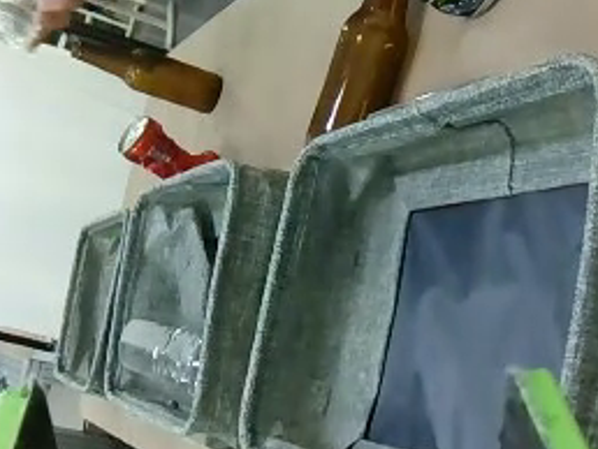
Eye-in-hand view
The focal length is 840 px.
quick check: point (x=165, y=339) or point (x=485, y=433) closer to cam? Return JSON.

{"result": "point (x=485, y=433)"}

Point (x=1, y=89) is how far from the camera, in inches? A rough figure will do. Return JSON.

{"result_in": 88}

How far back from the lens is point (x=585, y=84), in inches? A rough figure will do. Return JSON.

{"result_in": 14}

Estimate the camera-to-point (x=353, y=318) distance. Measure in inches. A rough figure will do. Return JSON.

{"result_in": 23}

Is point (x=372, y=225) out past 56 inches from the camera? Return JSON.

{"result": false}

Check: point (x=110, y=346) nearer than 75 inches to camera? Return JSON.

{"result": true}

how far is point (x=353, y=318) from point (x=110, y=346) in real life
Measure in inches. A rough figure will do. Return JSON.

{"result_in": 15}

